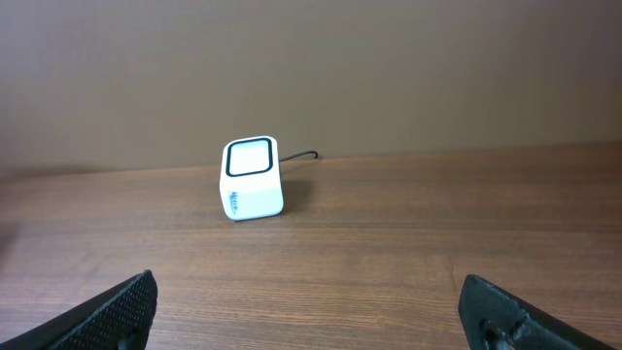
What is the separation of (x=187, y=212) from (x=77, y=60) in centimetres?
40.5

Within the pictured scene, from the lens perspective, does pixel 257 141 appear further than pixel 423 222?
Yes

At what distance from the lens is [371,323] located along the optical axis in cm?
29.0

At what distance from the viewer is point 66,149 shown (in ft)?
2.413

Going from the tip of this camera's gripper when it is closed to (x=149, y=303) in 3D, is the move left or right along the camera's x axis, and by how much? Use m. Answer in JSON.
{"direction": "left", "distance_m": 0.046}

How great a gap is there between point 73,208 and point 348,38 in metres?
0.591

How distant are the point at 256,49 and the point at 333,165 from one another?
0.828 feet

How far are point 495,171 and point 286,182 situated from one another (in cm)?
34.4

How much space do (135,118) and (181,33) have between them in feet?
0.709

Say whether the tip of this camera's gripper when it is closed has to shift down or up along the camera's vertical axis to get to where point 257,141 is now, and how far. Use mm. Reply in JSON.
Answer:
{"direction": "up", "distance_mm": 88}

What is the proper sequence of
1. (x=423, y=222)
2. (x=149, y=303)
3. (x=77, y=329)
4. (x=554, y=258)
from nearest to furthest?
1. (x=77, y=329)
2. (x=149, y=303)
3. (x=554, y=258)
4. (x=423, y=222)

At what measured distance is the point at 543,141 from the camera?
0.549 m

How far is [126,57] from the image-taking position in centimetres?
60.3

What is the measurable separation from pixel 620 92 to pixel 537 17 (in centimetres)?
18.7

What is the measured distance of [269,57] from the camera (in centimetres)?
55.9

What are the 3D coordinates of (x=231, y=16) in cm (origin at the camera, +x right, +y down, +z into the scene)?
(-13.0, -27.0, 53.6)

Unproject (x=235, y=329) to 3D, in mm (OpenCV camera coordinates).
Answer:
(-70, 149, 303)

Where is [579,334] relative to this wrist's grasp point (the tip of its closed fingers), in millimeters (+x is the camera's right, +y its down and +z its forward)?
(53, -4, -34)

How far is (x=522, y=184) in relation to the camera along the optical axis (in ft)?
1.503

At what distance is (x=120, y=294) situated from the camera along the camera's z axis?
77mm

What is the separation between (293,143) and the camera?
2.071ft

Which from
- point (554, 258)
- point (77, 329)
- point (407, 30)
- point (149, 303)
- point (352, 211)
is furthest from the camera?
point (407, 30)

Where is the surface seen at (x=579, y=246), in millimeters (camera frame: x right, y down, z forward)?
(294, 78, 338)

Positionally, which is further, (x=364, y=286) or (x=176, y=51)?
(x=176, y=51)

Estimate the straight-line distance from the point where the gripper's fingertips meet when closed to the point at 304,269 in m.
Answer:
0.279

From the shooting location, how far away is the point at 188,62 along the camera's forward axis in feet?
1.930
